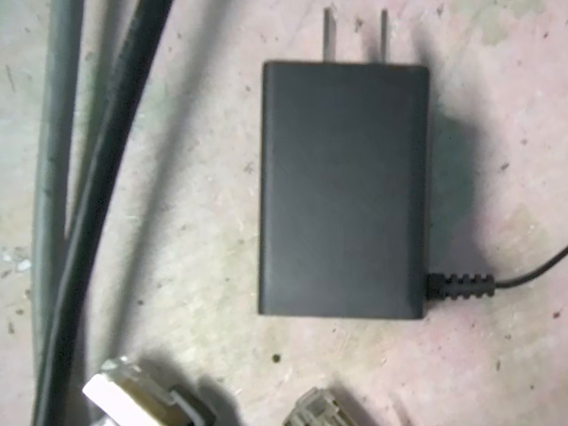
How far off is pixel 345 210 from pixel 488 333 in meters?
0.048

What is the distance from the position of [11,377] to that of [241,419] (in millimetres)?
62

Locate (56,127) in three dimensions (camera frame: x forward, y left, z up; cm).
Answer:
(13.7, 5.0, 1.7)

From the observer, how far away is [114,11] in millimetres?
147

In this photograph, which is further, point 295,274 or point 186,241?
point 186,241

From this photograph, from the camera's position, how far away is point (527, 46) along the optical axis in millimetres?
111

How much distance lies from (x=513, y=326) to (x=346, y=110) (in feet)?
0.205

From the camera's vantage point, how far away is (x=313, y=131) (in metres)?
0.098

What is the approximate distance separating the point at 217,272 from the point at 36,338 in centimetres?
4.5

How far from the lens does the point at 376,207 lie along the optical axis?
92 millimetres

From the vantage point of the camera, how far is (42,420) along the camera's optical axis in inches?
4.93

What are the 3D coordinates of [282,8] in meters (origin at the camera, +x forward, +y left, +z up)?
(0.133, -0.002, 0.048)

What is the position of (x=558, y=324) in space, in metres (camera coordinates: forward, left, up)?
(0.098, -0.067, -0.025)

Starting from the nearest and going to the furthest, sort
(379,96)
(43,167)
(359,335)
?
(379,96) → (359,335) → (43,167)

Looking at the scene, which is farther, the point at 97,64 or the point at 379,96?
the point at 97,64

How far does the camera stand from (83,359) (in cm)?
13.9

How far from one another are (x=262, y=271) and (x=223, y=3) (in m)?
0.073

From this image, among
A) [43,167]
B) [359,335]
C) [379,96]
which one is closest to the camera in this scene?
[379,96]

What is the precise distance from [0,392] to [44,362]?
0.028m

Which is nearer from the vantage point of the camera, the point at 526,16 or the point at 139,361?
the point at 526,16

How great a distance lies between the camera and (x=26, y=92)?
6.00 inches

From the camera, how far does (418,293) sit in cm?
8.8

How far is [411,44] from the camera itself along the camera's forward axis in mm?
120
